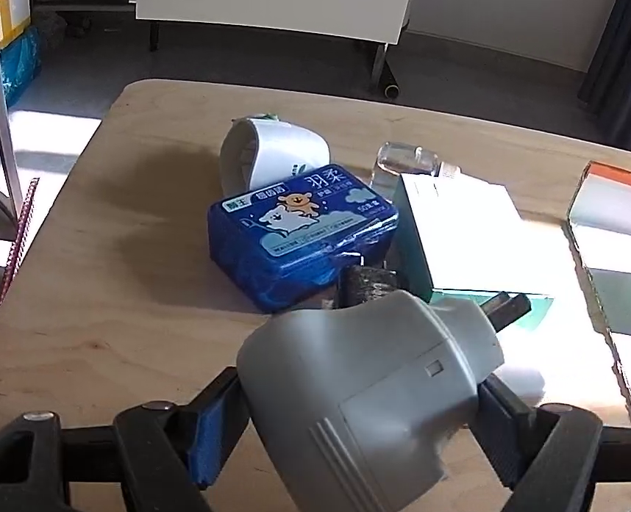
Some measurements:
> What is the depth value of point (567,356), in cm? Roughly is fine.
27 cm
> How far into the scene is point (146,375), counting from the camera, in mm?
227 mm
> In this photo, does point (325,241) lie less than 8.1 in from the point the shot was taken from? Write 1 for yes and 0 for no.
0
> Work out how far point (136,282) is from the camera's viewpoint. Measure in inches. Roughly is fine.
11 in
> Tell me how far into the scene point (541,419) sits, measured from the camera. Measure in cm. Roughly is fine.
10 cm
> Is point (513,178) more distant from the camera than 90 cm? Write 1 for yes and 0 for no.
0
